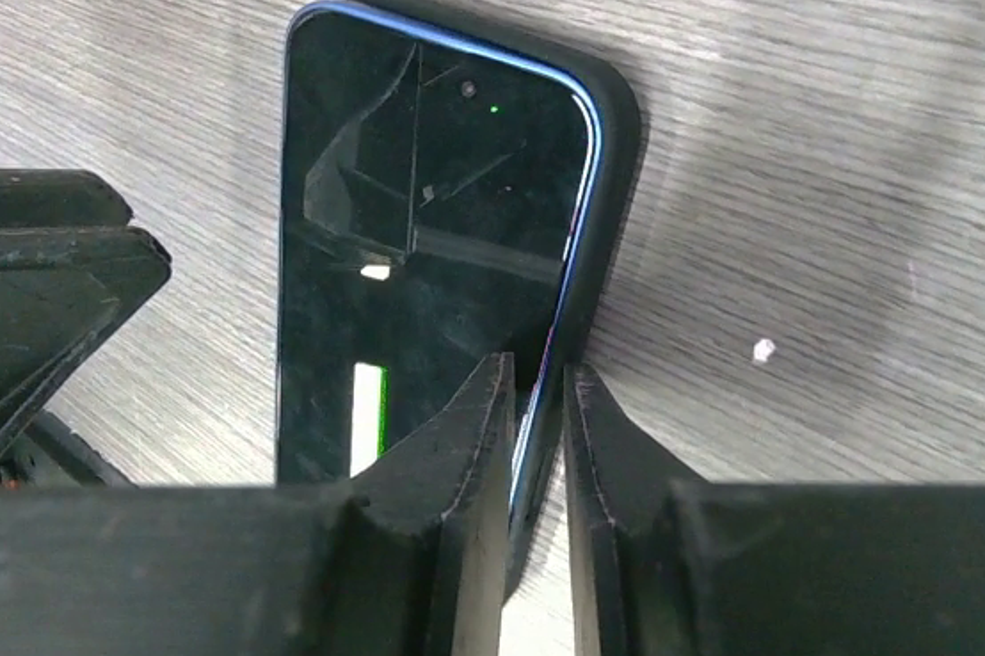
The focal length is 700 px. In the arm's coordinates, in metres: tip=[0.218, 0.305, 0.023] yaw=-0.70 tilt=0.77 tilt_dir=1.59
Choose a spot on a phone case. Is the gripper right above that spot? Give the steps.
Phone case: at (614, 153)
Spot straight below the gripper: (537, 378)
Gap right in the picture ≈ 0.018 m
Gap up in the picture ≈ 0.049 m
Picture right, in the arm's axes = (cos(yaw), sin(yaw)) = (cos(-0.70), sin(-0.70)) = (0.765, -0.644)
Picture up, in the arm's axes = (-sin(yaw), cos(yaw)) = (0.644, 0.765)
Move = gap right * picture right + gap up * picture up = 0.018 * (0.765, -0.644) + 0.049 * (0.644, 0.765) = (0.045, 0.026) m
Goal = tip + move = (0.218, 0.305) + (0.045, 0.026) = (0.263, 0.331) m
Distance to move = sqrt(0.045^2 + 0.026^2) = 0.052 m
Lined up (within 0.02 m)? 0.052 >= 0.02, so no
